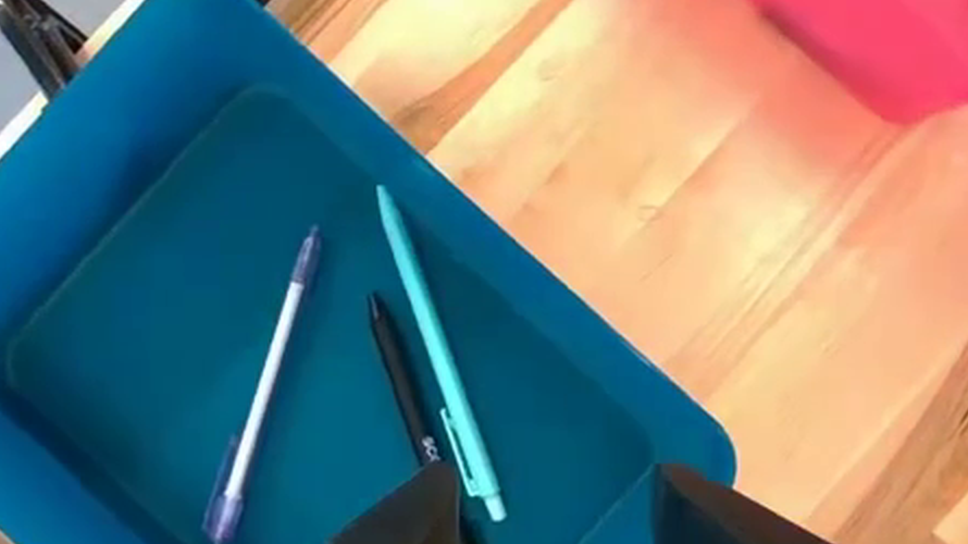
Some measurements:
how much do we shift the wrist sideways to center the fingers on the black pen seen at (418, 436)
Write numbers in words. Left five centimetres.
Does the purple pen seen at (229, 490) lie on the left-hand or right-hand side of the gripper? Left.
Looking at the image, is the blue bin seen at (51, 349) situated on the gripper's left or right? Left.
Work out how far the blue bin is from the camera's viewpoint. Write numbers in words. Thirty centimetres.
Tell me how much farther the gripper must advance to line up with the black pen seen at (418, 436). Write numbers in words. Seventeen centimetres.
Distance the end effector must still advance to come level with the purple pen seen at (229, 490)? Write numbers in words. Sixteen centimetres.
